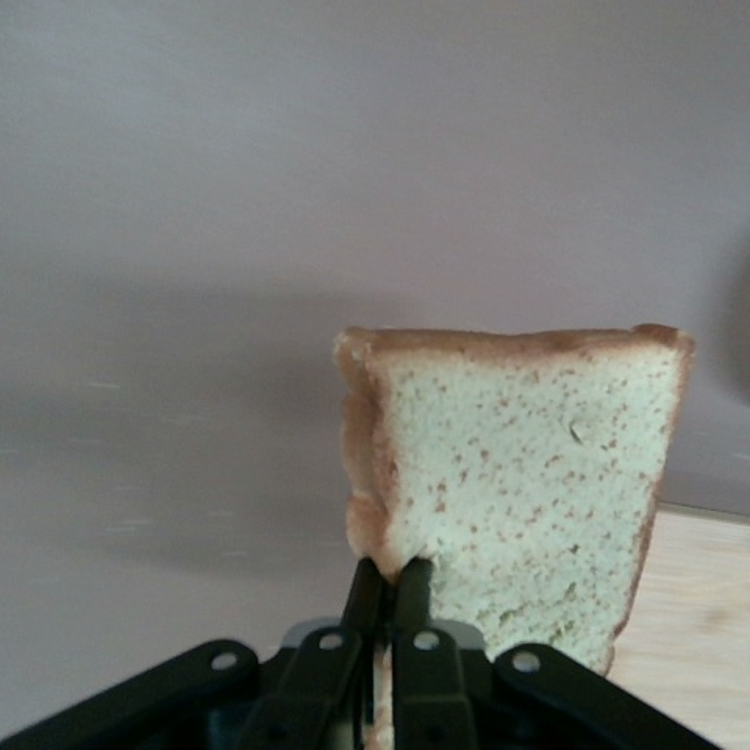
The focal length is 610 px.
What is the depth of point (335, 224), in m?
0.29
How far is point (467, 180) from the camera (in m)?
0.29
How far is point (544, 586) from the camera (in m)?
0.16
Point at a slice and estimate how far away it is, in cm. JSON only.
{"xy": [503, 457], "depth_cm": 15.1}
